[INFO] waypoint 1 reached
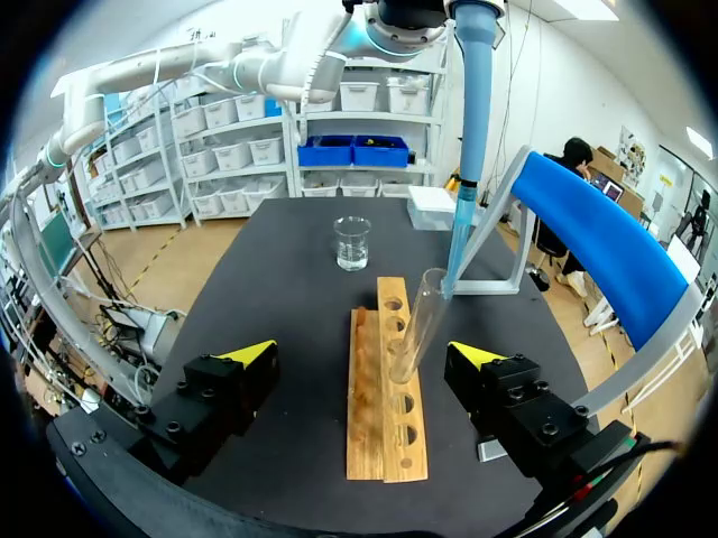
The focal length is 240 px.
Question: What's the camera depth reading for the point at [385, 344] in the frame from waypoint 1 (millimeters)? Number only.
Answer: 228

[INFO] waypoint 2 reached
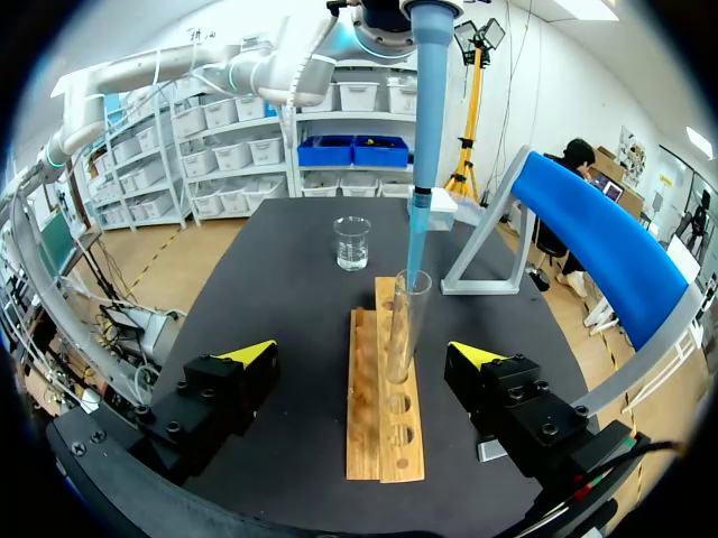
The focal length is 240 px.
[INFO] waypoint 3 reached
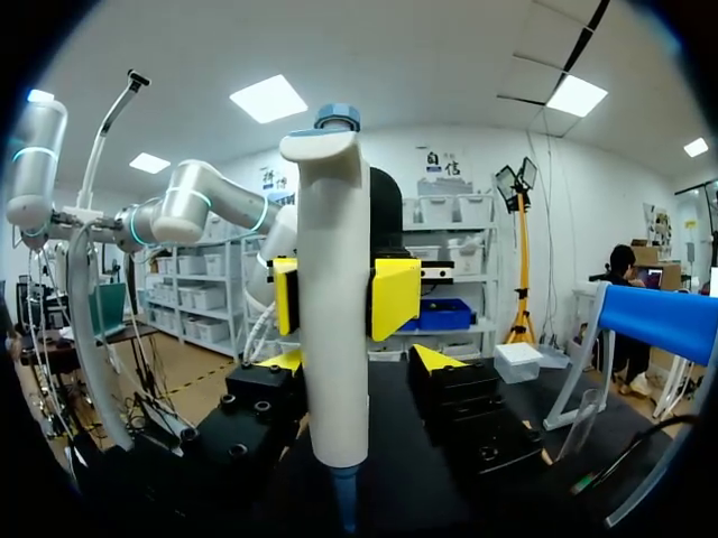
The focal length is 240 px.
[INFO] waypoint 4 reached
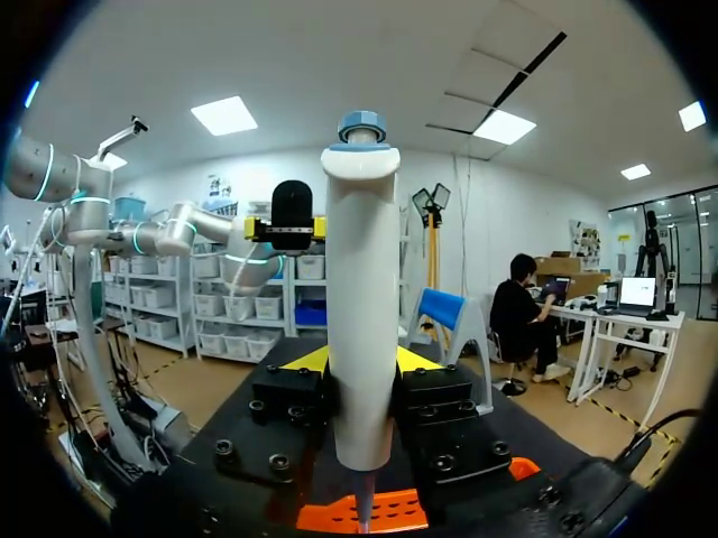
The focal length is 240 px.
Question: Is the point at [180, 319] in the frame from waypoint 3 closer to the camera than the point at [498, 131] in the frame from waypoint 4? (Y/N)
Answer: N.

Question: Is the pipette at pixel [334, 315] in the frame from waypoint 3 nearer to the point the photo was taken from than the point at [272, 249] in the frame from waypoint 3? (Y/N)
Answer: Y.

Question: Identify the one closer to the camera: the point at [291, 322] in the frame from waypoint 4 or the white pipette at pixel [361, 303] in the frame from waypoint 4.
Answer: white pipette at pixel [361, 303] in the frame from waypoint 4

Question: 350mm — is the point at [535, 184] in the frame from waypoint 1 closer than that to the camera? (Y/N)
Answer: Y.

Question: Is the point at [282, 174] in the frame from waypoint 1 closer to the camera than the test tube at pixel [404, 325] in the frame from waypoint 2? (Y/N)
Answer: N.

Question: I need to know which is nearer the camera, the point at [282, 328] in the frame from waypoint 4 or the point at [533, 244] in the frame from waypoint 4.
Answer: point at [282, 328] in the frame from waypoint 4

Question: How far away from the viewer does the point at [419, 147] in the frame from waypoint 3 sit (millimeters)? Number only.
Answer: 2334

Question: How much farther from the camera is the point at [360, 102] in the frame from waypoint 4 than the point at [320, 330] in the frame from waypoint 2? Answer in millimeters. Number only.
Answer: 1563

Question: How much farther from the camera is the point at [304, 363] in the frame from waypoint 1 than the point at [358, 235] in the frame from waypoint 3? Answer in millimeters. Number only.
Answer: 222

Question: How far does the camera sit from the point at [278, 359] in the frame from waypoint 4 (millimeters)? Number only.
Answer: 758

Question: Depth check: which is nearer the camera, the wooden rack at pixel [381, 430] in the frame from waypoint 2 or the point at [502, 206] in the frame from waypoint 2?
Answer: wooden rack at pixel [381, 430] in the frame from waypoint 2

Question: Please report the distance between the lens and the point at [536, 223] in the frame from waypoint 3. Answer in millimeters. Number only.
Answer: 2015

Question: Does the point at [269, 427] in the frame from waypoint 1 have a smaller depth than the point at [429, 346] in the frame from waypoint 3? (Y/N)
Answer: Y.

